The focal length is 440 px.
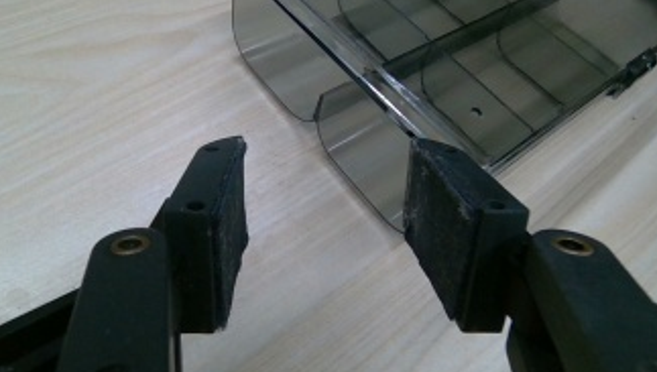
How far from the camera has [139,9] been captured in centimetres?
20.0

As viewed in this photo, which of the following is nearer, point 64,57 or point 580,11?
point 64,57

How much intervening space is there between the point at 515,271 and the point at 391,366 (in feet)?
0.26

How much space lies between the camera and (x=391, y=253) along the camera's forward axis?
164 millimetres

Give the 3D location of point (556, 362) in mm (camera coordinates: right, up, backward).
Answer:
(34, -27, -70)

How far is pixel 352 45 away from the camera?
0.14 meters

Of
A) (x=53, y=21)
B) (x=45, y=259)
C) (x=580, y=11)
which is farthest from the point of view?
(x=580, y=11)

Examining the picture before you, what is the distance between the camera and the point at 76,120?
6.42 inches

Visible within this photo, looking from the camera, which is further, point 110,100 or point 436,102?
point 436,102

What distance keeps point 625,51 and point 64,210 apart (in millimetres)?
277

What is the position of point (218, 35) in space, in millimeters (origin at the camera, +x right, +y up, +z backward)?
(-52, 71, -202)

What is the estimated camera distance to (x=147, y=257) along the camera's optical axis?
0.07 metres

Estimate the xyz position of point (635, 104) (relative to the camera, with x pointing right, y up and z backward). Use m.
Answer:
(0.159, 0.043, -0.238)

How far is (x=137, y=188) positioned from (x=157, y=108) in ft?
0.12

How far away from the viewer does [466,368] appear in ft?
0.49

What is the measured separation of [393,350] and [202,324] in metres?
0.08

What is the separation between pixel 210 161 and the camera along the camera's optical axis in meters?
0.10

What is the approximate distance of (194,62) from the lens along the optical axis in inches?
7.50

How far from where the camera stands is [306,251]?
156 mm

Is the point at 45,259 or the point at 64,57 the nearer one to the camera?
the point at 45,259

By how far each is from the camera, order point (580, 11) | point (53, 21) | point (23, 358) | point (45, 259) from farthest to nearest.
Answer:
point (580, 11) > point (53, 21) > point (45, 259) > point (23, 358)

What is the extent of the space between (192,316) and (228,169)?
30 mm

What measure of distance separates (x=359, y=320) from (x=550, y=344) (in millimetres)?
83
